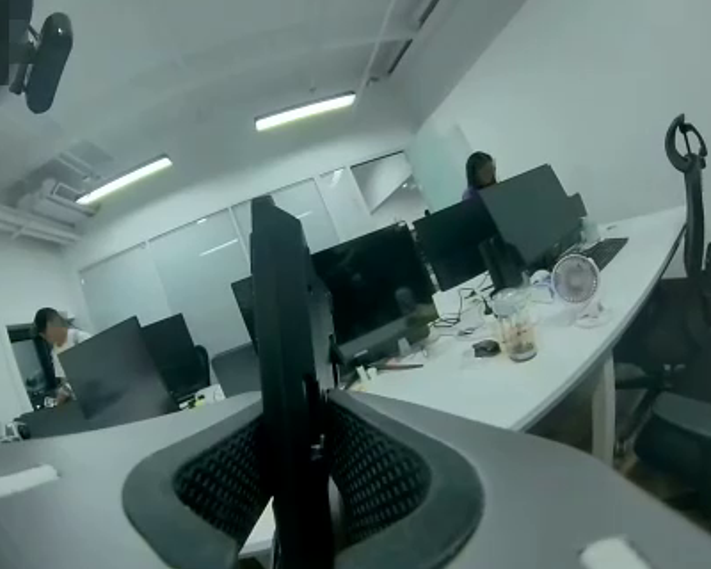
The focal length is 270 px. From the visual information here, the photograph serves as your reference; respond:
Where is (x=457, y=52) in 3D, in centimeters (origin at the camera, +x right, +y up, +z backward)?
(126.6, 255.0, -236.0)

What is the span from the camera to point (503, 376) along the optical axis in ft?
2.087

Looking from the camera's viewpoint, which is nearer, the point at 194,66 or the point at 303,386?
the point at 303,386

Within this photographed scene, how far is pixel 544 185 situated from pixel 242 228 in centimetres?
305.4

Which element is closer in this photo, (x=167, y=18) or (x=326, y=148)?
(x=167, y=18)

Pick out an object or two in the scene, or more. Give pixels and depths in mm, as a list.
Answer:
- keyboard [278, 329]: 81 mm

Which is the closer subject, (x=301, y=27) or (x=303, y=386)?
(x=303, y=386)

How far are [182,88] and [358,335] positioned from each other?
123.03 inches

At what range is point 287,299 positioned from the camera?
0.085 metres

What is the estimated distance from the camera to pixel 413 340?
104.9cm

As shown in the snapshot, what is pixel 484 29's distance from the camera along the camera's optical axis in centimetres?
192.2

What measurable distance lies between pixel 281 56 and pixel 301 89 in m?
0.760

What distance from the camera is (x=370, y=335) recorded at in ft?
2.952

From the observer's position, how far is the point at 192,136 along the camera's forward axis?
2877mm

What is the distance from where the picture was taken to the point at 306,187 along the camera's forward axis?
10.875 feet

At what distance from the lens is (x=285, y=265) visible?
0.287 feet

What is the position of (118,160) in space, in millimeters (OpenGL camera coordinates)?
(-3083, 1586, -2457)

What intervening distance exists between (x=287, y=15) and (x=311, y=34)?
1.445ft
